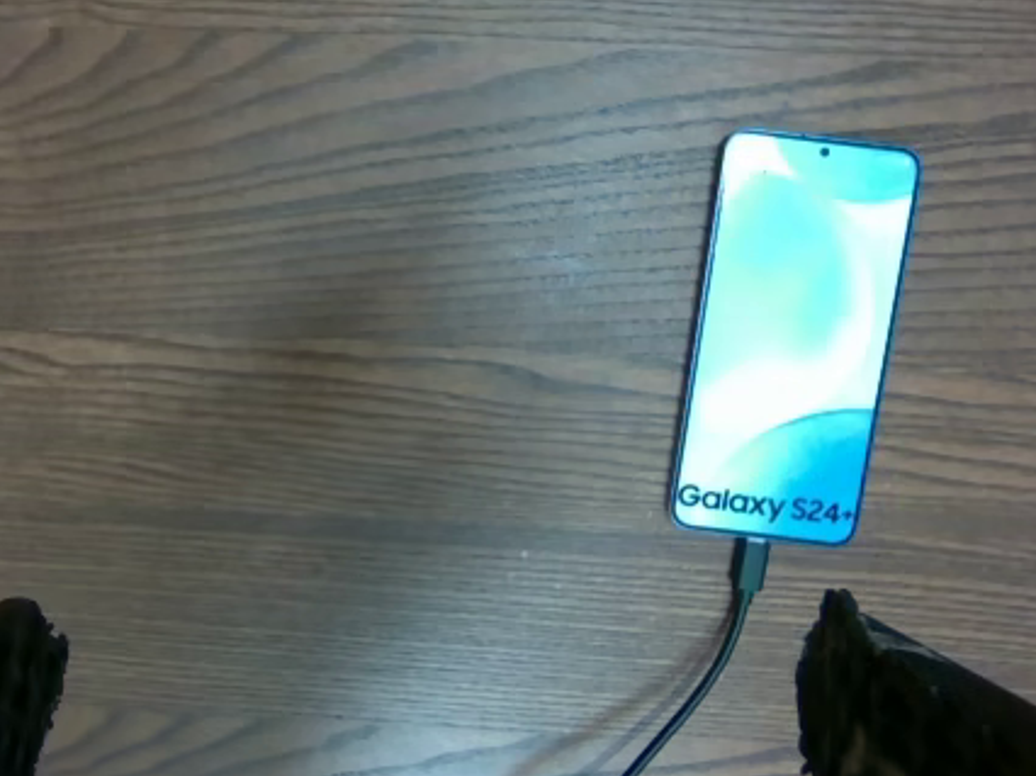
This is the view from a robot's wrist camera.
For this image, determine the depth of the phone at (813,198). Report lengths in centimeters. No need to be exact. Roughly 30 cm from the viewpoint.
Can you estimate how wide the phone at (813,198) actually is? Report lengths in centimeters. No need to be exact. roughly 8 cm
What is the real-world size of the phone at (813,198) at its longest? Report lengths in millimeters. Looks like 157 mm.
